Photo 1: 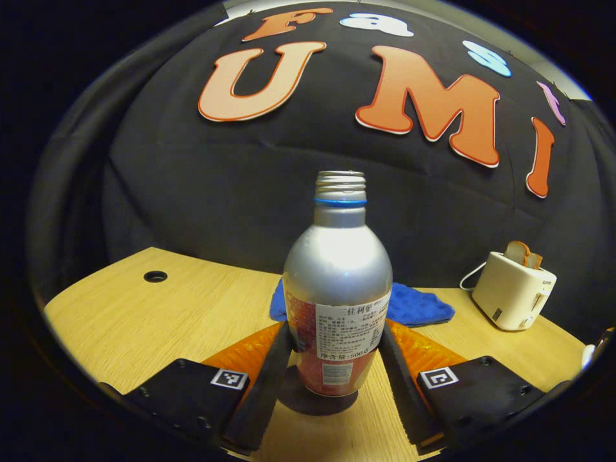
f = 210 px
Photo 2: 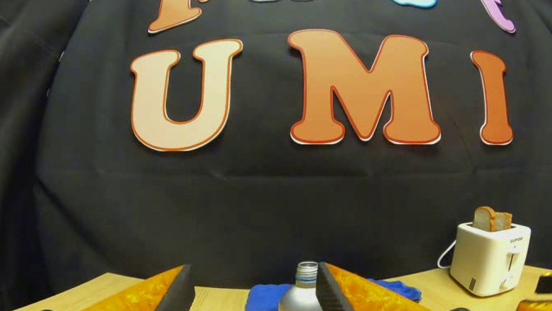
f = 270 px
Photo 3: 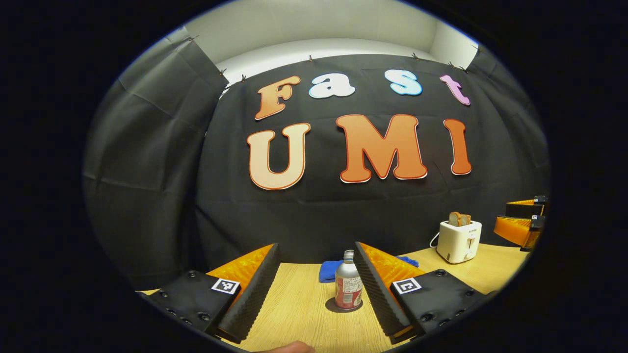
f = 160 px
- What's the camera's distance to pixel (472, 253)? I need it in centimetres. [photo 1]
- Looks like 40.6 centimeters.
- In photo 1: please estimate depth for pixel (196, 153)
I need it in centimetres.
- Close to 36.4 centimeters.
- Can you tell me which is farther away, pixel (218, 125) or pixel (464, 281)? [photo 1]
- Pixel (464, 281) is deeper.
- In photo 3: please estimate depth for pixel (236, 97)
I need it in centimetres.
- About 85.1 centimeters from the camera.
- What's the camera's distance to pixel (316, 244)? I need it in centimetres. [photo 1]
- Looks like 9.2 centimeters.
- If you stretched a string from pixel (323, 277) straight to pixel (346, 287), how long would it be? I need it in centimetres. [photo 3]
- About 19.9 centimeters.
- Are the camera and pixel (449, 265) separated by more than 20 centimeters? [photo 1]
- Yes.
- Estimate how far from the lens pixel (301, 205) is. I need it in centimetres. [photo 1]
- Close to 38.3 centimeters.
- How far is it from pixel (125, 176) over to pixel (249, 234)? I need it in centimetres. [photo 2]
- Straight line: 31.8 centimeters.
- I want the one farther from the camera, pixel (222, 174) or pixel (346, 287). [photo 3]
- Pixel (222, 174), by depth.
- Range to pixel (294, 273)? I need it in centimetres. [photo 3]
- 46.9 centimeters, roughly.
